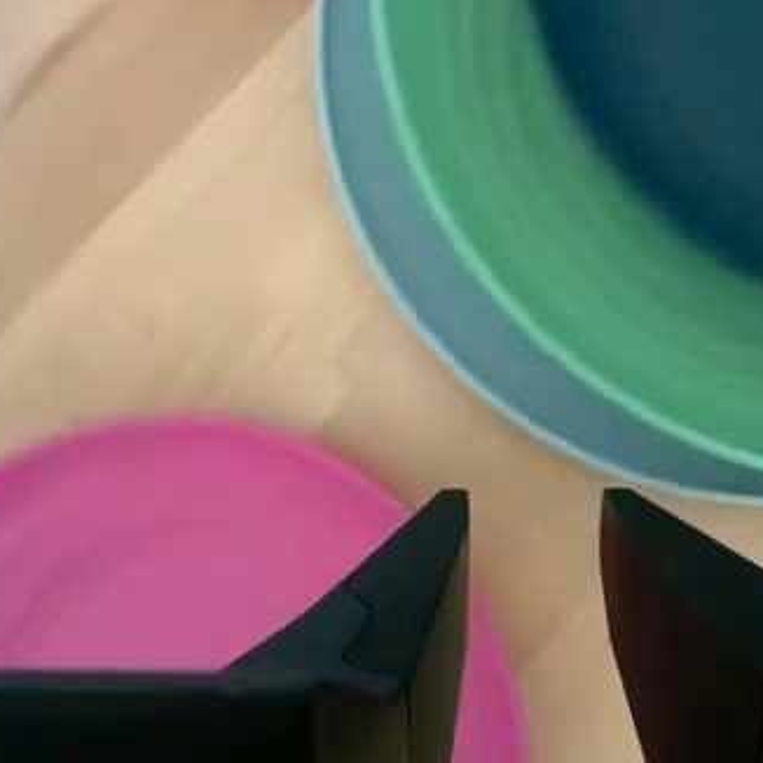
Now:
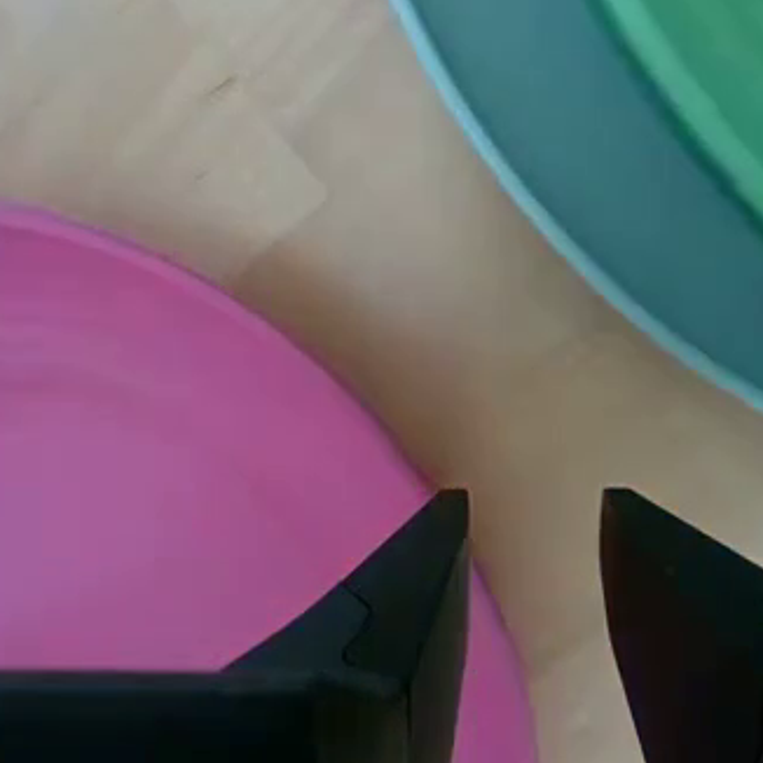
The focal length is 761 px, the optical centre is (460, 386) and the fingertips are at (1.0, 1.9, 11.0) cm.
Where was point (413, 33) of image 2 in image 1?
[393, 299]
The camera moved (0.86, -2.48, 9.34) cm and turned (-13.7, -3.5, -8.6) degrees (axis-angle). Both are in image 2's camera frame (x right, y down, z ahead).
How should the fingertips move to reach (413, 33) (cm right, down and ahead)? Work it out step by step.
Same point in image 1: (393, 299)
Lens distortion: small
With the camera's turn undone = (393, 299) rotated by (13.7, 3.5, 8.6) degrees = (466, 101)
Parallax in y = 101 - 33 = 68 px
Pixels from centre = 101 - 386 = -285 px
Depth = (focal length * move down - pixels from centre * move ahead) / parallax = (761 * (-2.48) - (-285) * 9.34) / 68 = (-1887.28 - (-2661.9)) / 68 = 774.62 / 68 = 11.4 cm
Right of the camera = (x - centre x) * depth / focal length = (413 - 460) * 11.4 / 761 = -0.7 cm
Down from the camera = (y - centre y) * depth / focal length = (33 - 386) * 11.4 / 761 = -5.3 cm
Offset = (right, down, depth) - fingertips = (-0.7, -5.3, 11.4) - (1.0, 1.9, 11.0) = (-1.7, -7.2, 0.4) cm
Would closing now pinch that exact spot? no
